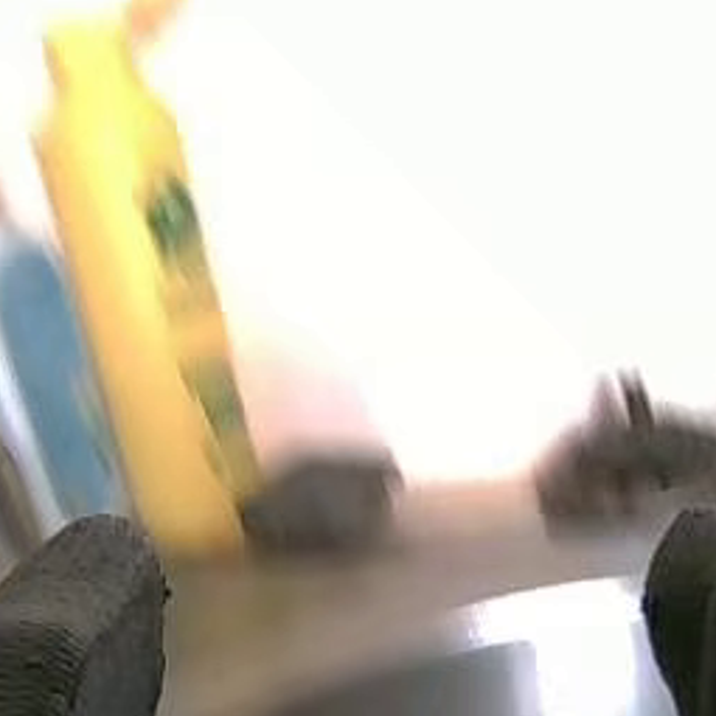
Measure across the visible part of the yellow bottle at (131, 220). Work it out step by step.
True size ≈ 18.8 cm
Edges: (99, 21), (185, 553)
Size in pixels = √((185 − 99)² + (553 − 21)²) = 539 px
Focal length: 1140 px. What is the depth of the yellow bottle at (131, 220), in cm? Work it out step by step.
Distance from the camera = focal length × true size ÷ size in pixels = 1140 × 18.8 ÷ 539 = 39.8 cm
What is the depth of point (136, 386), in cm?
40.4
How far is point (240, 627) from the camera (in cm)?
37.4
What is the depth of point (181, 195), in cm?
39.4
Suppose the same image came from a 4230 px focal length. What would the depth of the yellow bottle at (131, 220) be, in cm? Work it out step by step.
Distance from the camera = focal length × true size ÷ size in pixels = 4230 × 18.8 ÷ 539 = 147.5 cm
